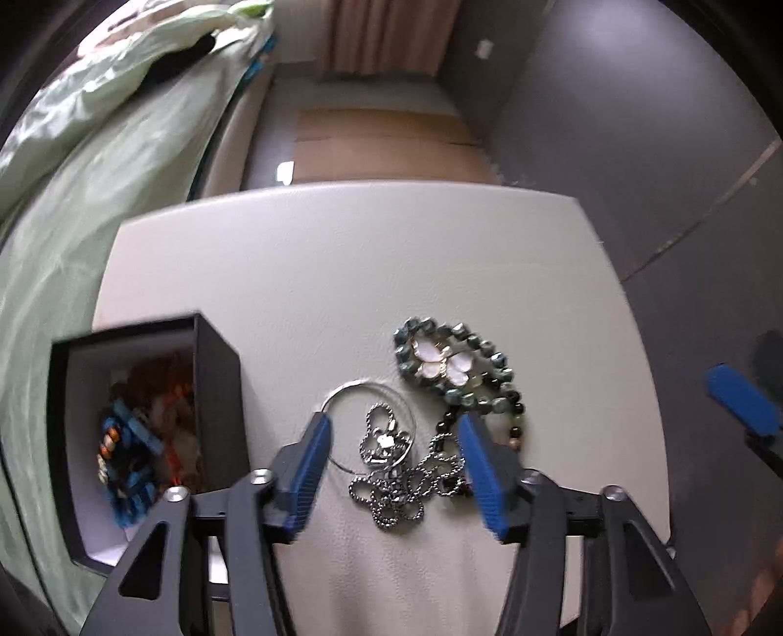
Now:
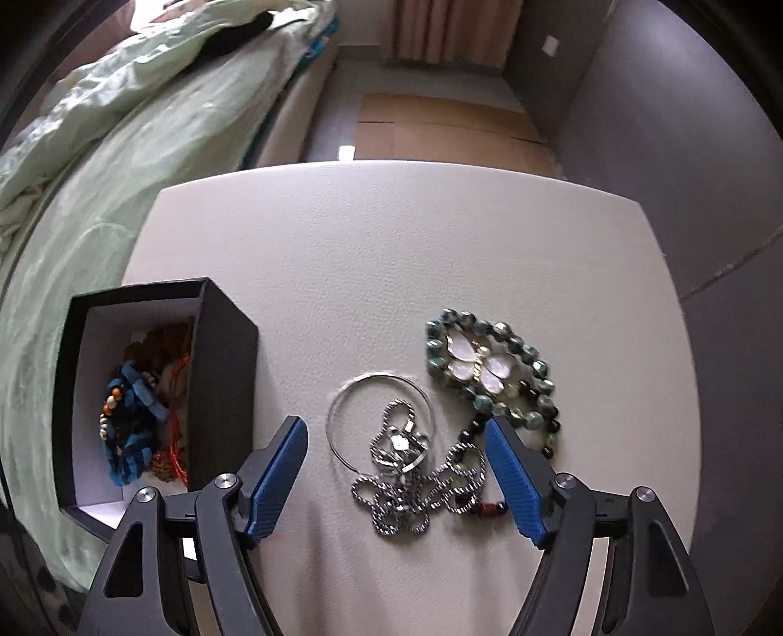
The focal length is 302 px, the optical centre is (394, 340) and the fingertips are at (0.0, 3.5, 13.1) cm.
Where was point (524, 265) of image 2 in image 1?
[475, 270]
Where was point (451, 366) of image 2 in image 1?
[420, 368]
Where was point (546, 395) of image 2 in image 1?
[507, 381]
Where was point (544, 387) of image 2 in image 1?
[504, 375]
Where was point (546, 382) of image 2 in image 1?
[506, 371]
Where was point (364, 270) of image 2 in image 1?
[331, 289]
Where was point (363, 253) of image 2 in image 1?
[329, 273]
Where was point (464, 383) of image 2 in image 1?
[434, 381]
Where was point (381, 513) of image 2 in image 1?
[379, 507]
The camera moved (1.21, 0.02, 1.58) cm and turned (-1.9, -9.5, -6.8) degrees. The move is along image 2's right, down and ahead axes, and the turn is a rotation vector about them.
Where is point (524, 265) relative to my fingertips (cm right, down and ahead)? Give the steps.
Match in image 1: (475, 270)
Lens distortion: too large to triangulate
Estimated depth ≈ 16.9 cm
Right of the camera ≈ 8.0 cm
Down from the camera ≈ -4.6 cm
Offset = (right, down, depth) - fingertips = (8.0, -4.6, 16.9) - (0.0, 3.5, 13.1) = (8.0, -8.1, 3.8) cm
If I closed now, would that point be between the fingertips? no
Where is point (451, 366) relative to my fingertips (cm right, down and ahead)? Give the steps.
Match in image 1: (420, 368)
Lens distortion: too large to triangulate
Estimated depth ≈ 14.3 cm
Right of the camera = (x - centre x) · depth / focal length = (451 - 394) · 14.3 / 302 = 2.7 cm
Down from the camera = (y - centre y) · depth / focal length = (366 - 340) · 14.3 / 302 = 1.2 cm
Offset = (right, down, depth) - fingertips = (2.7, 1.2, 14.3) - (0.0, 3.5, 13.1) = (2.7, -2.3, 1.2) cm
If I closed now, would that point be between the fingertips? no
